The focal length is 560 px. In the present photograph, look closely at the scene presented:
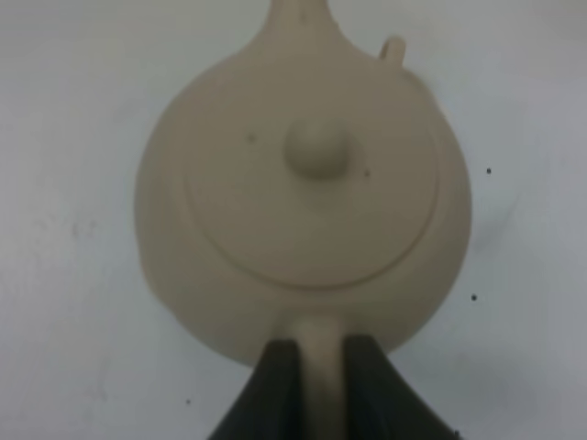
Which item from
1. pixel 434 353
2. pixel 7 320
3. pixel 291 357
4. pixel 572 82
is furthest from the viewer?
pixel 572 82

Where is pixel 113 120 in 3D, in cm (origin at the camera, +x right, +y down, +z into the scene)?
(-9.2, -5.1, 28.4)

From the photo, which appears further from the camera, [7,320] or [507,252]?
[507,252]

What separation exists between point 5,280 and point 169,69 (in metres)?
0.131

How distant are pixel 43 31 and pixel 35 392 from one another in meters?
0.176

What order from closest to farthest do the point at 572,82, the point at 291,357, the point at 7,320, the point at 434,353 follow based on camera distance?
the point at 291,357 → the point at 7,320 → the point at 434,353 → the point at 572,82

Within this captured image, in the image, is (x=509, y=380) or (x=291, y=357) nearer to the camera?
(x=291, y=357)

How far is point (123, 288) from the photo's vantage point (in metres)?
0.273

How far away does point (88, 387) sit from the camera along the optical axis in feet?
0.863

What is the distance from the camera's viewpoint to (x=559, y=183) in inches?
13.01

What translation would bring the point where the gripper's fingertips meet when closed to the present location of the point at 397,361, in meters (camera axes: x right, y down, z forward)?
(0.051, 0.044, 0.174)

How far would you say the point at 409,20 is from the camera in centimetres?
32.7

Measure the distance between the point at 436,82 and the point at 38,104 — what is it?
214 millimetres

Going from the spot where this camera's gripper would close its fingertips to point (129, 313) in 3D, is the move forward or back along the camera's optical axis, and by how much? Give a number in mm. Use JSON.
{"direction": "forward", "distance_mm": 152}

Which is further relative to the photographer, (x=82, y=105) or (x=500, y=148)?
(x=500, y=148)

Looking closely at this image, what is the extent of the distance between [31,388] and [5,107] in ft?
0.441

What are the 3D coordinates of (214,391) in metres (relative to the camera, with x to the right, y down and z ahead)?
(-0.040, 0.083, 0.274)

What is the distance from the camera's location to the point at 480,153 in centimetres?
32.3

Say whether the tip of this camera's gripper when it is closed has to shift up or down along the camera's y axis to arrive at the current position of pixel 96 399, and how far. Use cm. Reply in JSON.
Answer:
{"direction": "down", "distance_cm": 5.3}

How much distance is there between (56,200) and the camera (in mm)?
273

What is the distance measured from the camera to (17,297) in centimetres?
26.3

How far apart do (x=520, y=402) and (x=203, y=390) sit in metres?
0.169

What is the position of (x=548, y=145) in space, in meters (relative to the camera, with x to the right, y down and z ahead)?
(0.149, -0.045, 0.333)

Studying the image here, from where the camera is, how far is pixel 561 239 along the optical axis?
327 millimetres

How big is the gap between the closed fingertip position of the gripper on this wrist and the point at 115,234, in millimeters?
182

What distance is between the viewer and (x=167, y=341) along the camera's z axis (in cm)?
27.3

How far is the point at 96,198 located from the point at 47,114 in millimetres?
48
